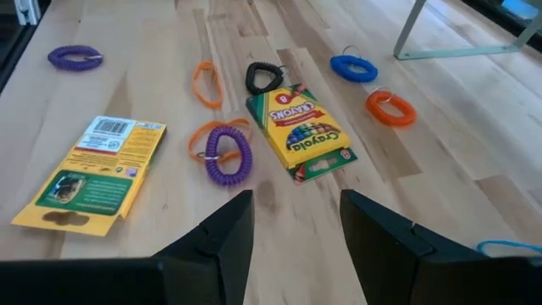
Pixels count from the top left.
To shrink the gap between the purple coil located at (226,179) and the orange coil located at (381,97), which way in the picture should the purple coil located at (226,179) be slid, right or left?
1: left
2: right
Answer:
2
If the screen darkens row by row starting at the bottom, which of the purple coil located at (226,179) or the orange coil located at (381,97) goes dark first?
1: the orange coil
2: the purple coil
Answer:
2
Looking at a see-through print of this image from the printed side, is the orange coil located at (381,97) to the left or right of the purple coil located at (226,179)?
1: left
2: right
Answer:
2
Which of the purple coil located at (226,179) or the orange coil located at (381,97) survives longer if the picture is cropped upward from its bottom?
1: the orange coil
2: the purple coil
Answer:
1
